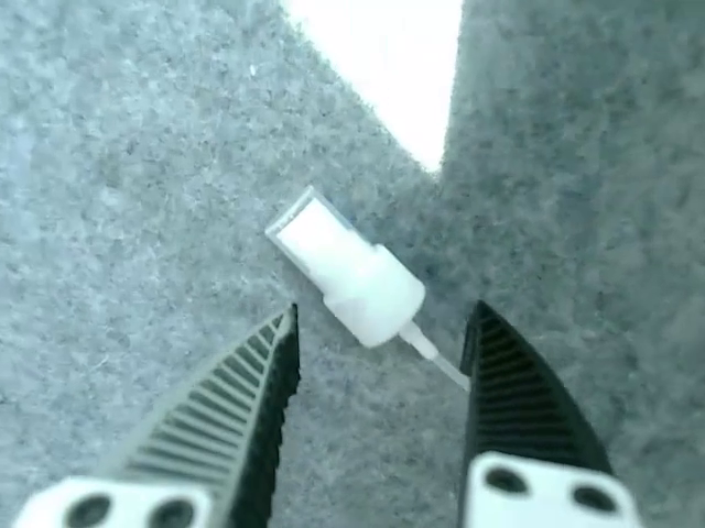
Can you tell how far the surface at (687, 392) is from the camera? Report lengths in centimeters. About 17.2 cm
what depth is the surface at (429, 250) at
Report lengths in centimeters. About 15.0 cm
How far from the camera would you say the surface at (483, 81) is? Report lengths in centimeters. About 13.4 cm
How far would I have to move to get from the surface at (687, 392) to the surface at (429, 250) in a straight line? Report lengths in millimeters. About 107 mm
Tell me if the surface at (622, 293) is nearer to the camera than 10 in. Yes
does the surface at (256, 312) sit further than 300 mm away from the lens No
